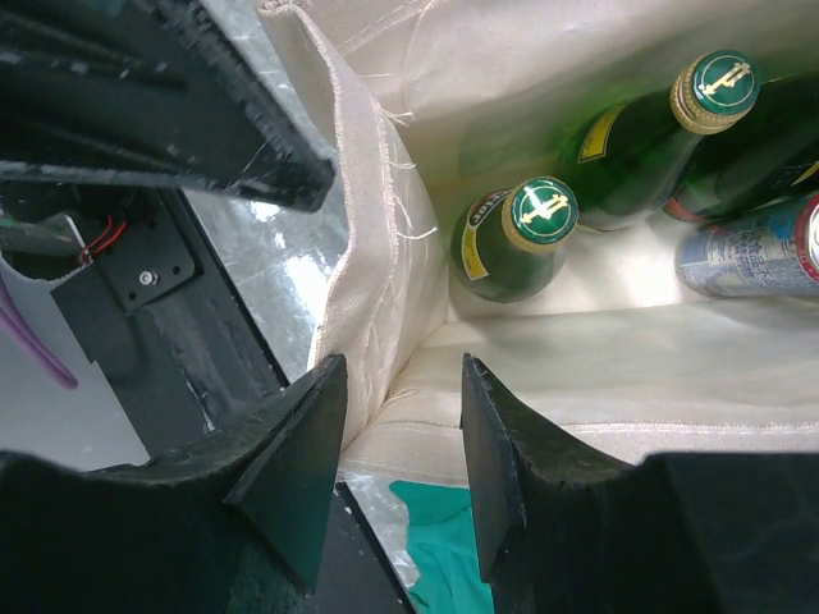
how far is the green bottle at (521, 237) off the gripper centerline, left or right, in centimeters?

Right 4.3 cm.

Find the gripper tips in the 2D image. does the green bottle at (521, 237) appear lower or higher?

Higher.

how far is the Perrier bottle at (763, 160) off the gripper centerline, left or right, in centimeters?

Right 18.2 cm.

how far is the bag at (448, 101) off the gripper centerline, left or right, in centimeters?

Right 1.5 cm.

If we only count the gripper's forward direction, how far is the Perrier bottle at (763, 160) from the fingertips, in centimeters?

Around 14.2 cm.

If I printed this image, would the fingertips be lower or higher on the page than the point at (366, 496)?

Higher.

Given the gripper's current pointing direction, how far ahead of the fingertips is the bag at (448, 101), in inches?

Around 3.7 in.

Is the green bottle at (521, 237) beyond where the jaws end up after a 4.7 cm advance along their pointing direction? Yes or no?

Yes.

